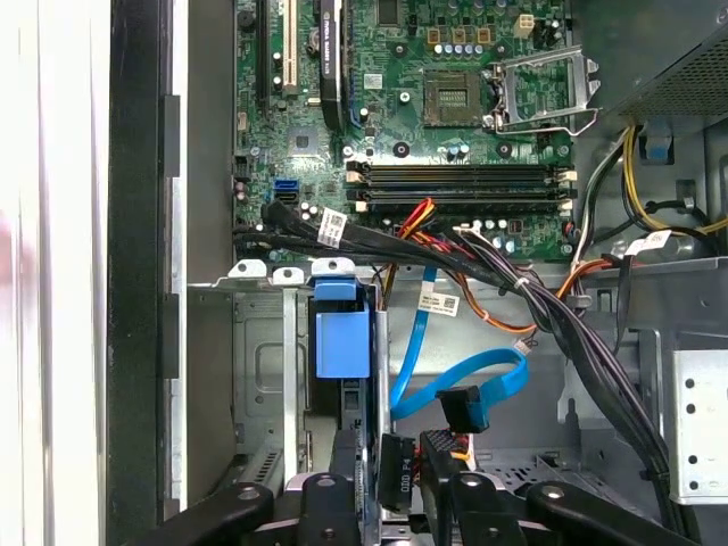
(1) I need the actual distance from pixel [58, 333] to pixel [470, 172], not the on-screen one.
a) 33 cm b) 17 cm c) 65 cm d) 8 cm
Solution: a)
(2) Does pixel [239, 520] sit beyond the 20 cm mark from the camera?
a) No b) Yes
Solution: a)
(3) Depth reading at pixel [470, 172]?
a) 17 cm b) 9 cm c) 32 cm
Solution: c)
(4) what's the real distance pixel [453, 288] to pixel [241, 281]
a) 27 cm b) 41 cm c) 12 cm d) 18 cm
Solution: d)
